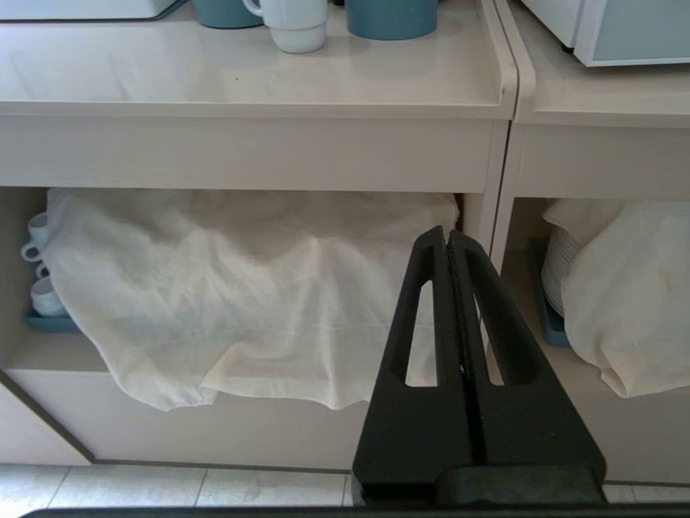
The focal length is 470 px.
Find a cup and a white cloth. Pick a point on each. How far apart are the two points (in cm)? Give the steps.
Cup: at (33, 247), depth ~ 85.1 cm
White cloth: at (228, 286), depth ~ 76.6 cm
Difference in the image plane ~ 39.9 cm
Depth difference = 85.1 - 76.6 = 8.5 cm
Total distance = sqrt(difference in the image plane**2 + depth difference**2) = sqrt(39.9**2 + 8.5**2) = 40.8 cm
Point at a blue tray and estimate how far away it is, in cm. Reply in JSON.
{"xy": [553, 322], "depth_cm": 84.2}
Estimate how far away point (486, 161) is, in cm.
48.8
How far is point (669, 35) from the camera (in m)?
0.464
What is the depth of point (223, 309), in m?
0.790
